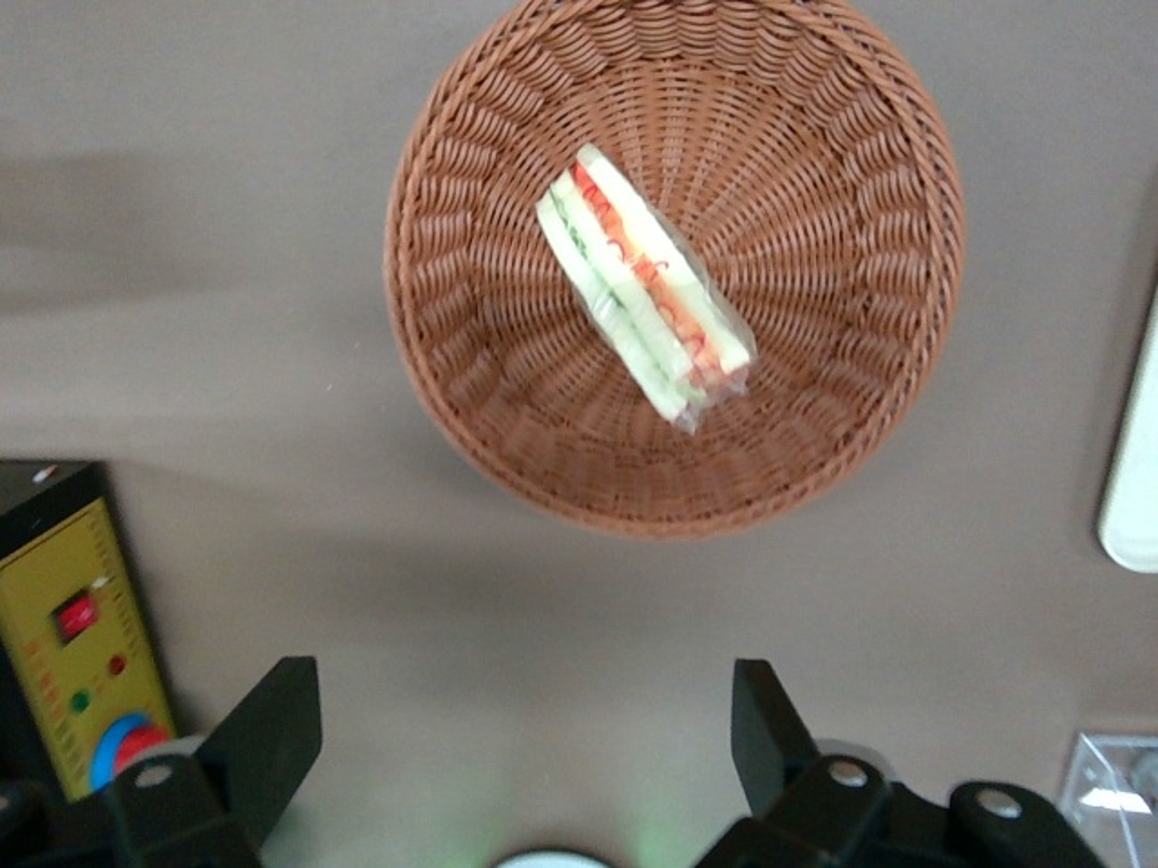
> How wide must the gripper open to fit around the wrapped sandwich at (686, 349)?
53 millimetres
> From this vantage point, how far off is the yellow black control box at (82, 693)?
456 millimetres
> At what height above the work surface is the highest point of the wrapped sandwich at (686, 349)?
132 millimetres
